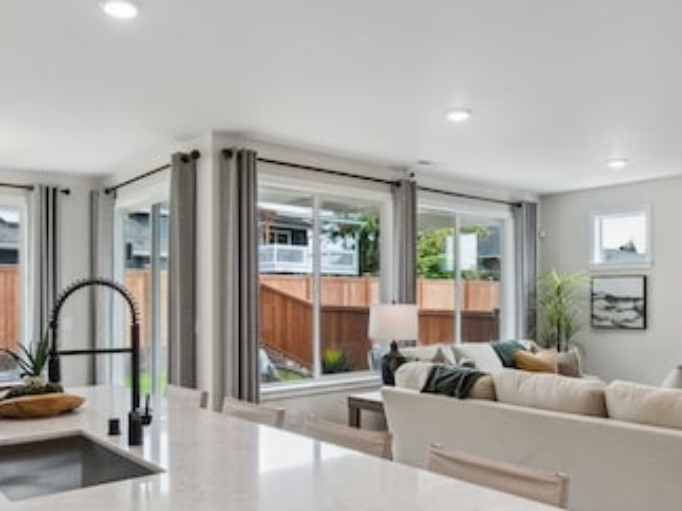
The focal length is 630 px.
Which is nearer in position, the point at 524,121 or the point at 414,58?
the point at 414,58

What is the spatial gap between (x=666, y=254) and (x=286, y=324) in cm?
408

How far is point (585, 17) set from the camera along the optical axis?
9.64 ft

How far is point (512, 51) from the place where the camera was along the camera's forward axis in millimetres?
3309

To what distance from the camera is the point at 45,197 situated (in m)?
5.98

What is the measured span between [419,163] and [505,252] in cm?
213

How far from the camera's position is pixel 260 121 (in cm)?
447

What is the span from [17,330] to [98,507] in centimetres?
534

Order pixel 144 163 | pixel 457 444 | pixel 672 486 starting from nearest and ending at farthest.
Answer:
pixel 672 486 < pixel 457 444 < pixel 144 163

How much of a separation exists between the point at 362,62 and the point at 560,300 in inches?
185

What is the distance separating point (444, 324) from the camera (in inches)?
272

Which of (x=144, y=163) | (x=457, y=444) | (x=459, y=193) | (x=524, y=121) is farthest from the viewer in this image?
(x=459, y=193)

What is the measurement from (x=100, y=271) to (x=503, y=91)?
4.31 meters

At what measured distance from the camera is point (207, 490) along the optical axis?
4.78 feet

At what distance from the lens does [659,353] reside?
672cm

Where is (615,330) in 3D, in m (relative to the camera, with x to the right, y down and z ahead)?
(3.00, 0.84, 7.07)

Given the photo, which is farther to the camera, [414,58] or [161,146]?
[161,146]

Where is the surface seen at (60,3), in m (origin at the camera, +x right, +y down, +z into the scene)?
(-1.19, -1.06, 2.63)

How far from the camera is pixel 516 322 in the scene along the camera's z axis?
24.3 ft

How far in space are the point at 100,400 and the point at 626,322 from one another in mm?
5944

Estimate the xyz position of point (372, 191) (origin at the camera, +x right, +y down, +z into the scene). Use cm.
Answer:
(28, -59, 592)

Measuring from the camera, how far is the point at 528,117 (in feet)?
14.8
